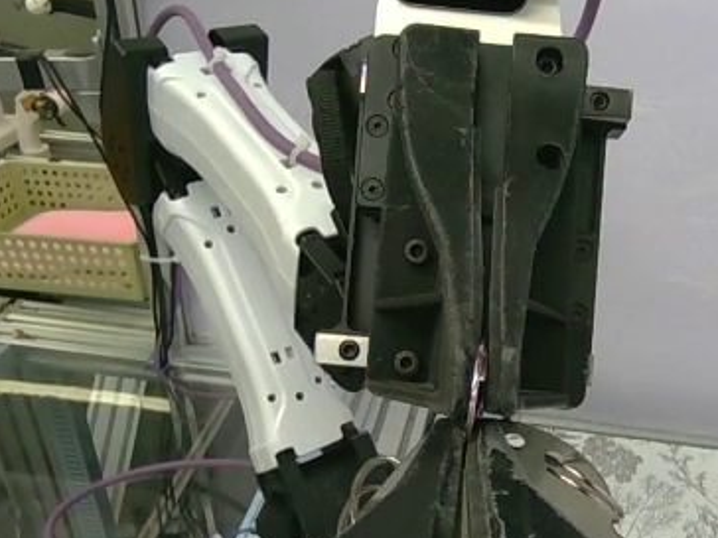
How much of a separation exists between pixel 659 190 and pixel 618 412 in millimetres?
258

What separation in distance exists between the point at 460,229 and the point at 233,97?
1.009ft

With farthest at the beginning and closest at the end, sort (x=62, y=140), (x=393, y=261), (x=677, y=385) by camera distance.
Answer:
(x=62, y=140) > (x=677, y=385) > (x=393, y=261)

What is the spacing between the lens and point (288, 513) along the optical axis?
19.46 inches

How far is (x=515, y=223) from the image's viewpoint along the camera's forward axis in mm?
170

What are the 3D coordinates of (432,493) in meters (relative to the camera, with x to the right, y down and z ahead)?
(0.010, 0.030, 0.101)

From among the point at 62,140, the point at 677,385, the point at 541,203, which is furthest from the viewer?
the point at 62,140

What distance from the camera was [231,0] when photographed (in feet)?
2.312

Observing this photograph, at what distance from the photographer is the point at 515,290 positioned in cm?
15.2

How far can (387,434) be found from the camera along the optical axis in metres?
0.744

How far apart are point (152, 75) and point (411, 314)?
32.3 centimetres

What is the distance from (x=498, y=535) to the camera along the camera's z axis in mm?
86

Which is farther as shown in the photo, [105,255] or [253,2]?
[105,255]

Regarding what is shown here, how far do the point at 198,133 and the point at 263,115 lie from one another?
0.040 metres

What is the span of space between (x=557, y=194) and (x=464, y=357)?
0.063 m

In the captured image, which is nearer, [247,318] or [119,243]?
[247,318]

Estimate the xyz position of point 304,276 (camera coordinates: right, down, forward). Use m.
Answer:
(-0.024, 0.004, 0.361)

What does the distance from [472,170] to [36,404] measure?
73.6cm

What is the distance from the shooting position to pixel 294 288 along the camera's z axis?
0.369 meters

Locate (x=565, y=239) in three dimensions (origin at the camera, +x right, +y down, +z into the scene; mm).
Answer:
(55, -8, 203)

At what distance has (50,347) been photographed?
0.894 metres

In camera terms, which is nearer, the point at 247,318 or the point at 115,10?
the point at 247,318

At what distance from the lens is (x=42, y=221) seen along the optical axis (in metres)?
1.120
